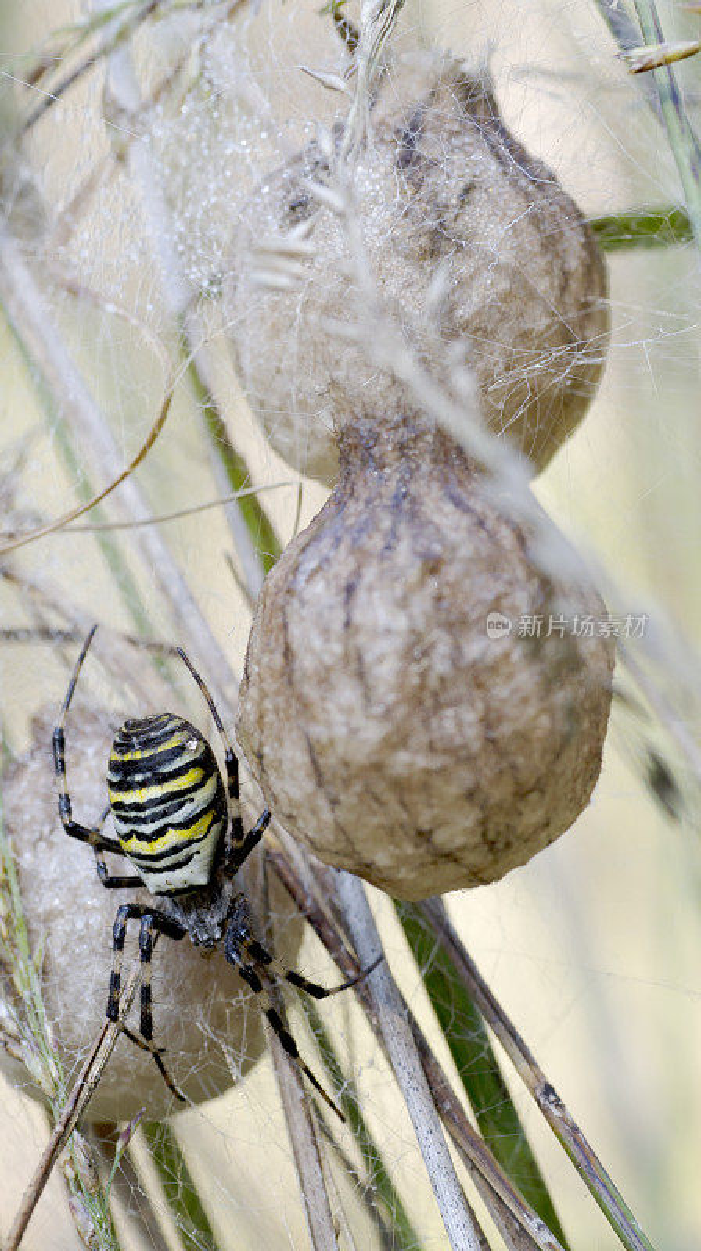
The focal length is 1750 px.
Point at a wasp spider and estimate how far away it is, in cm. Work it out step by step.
Pixel: (180, 856)
Opposite edges: (91, 630), (340, 1114)
Apparent span = √((340 - 91)² + (1114 - 630)²) = 544 px
Real span ≈ 3.5 cm
Distance = focal length · real span / apparent span = 1750 · 3.5 / 544 = 11.3 cm
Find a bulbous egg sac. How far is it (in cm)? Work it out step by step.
Pixel: (421, 676)
Opposite edges: (388, 422), (449, 887)
Apparent span = √((449 - 388)² + (887 - 422)²) = 469 px
Real span ≈ 2.5 cm
Distance = focal length · real span / apparent span = 1750 · 2.5 / 469 = 9.3 cm
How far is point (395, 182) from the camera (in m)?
0.097
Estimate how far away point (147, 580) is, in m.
0.122
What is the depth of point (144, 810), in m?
0.111
